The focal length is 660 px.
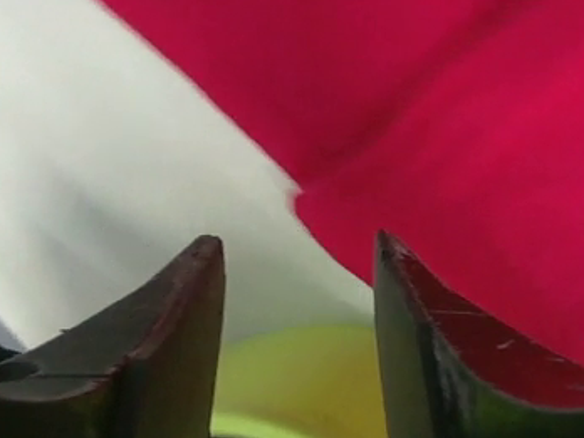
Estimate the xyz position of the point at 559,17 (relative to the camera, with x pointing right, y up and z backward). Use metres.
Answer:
(0.072, 0.054, -0.172)

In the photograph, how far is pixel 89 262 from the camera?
30.9 centimetres

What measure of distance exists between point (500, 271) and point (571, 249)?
0.080 feet

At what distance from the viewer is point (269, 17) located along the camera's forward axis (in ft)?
0.676

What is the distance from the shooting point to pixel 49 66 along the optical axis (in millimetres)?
255

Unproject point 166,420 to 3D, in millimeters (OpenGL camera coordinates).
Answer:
(-16, -26, -87)

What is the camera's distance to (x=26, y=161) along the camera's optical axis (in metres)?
0.290

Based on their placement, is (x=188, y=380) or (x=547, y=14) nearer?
(x=188, y=380)

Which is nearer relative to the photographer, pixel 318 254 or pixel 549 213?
pixel 549 213

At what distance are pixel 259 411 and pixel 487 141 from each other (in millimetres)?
106

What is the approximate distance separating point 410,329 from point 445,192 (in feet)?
0.420

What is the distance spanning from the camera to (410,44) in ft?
0.632

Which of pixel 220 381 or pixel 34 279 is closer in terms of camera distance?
pixel 220 381

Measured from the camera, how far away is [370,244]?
0.780 ft

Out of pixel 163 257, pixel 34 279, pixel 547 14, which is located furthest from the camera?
pixel 34 279

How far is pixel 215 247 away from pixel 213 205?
0.408 feet

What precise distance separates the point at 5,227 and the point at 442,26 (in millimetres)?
236

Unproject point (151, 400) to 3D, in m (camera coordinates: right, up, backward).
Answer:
(-0.016, -0.021, -0.078)

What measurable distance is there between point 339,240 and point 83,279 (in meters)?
0.142

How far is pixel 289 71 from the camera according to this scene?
0.701ft

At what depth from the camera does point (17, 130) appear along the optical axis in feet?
0.924

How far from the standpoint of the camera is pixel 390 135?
0.211 meters

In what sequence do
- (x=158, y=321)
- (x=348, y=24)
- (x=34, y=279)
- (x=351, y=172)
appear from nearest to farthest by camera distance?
(x=158, y=321) → (x=348, y=24) → (x=351, y=172) → (x=34, y=279)
